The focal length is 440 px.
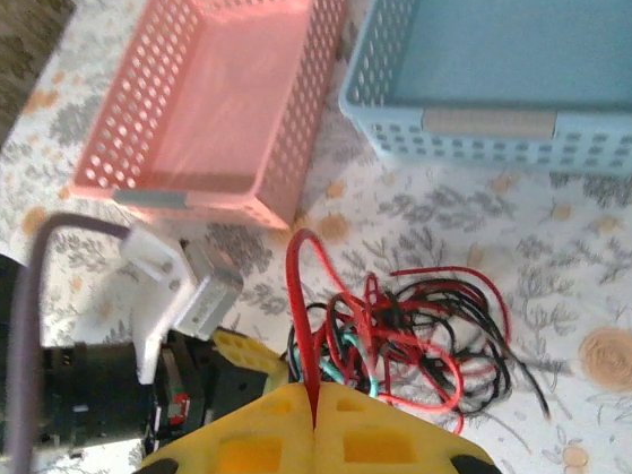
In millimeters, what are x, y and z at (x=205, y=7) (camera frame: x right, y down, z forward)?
(-134, -277, 529)

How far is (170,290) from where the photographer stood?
0.228 m

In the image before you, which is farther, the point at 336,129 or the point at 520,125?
the point at 336,129

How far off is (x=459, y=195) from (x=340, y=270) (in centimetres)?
11.3

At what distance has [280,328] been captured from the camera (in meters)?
0.368

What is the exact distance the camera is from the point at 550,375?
0.287 metres

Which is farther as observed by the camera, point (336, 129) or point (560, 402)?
point (336, 129)

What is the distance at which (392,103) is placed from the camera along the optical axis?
403 millimetres

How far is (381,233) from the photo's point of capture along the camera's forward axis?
1.202 ft

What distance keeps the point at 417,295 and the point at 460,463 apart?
27.7cm

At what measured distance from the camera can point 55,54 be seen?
671mm

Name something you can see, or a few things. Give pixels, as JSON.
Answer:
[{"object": "red strand", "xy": [297, 298]}]

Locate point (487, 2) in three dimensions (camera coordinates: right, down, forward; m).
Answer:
(0.158, -0.215, 0.406)

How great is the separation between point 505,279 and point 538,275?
0.022 m

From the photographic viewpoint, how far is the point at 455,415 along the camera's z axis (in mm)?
298

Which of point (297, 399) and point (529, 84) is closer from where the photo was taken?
point (297, 399)

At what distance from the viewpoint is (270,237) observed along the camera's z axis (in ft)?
1.328

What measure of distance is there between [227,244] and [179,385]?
200 millimetres
